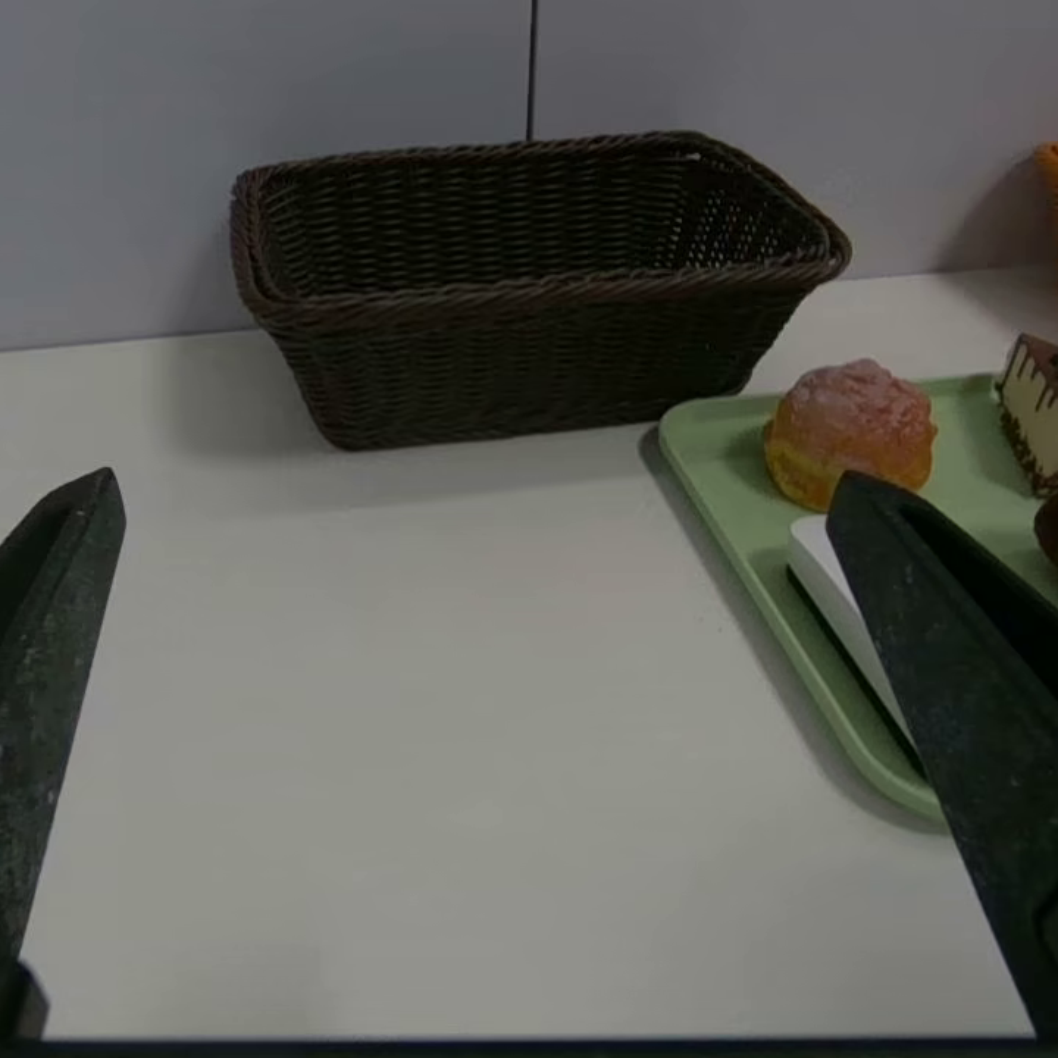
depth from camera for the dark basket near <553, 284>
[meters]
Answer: Its depth is about 0.418 meters.
